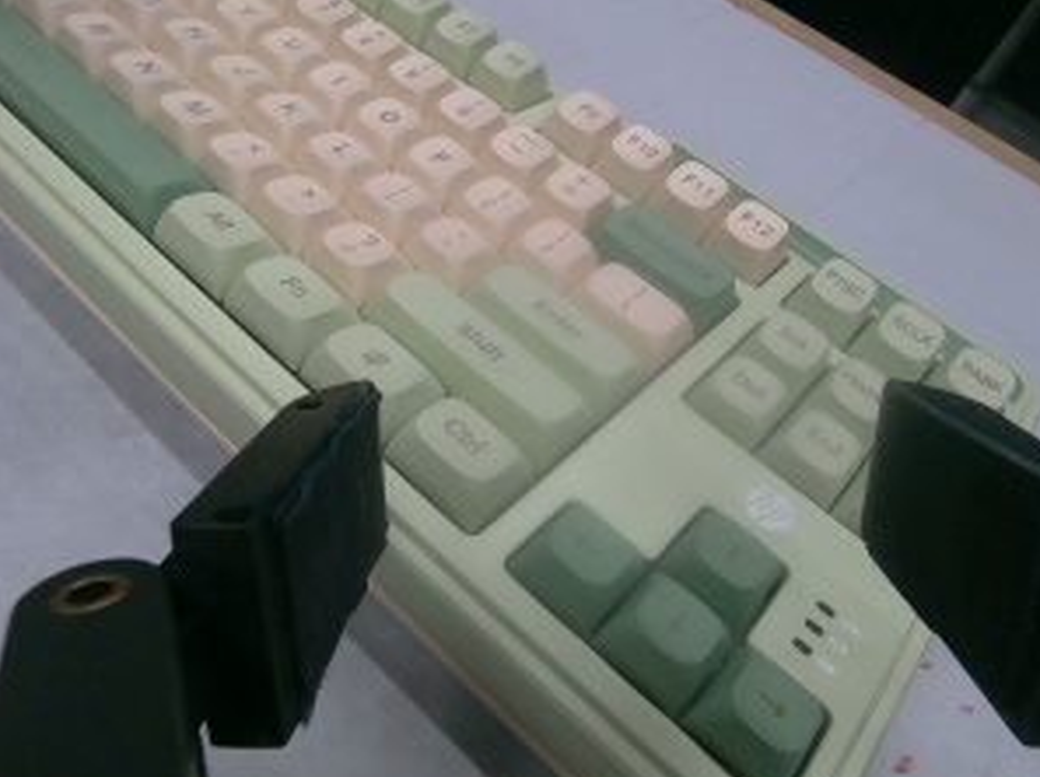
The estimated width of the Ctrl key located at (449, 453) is 2 cm.
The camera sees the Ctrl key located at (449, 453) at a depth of 13 cm.
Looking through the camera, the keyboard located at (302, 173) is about 18 cm away.
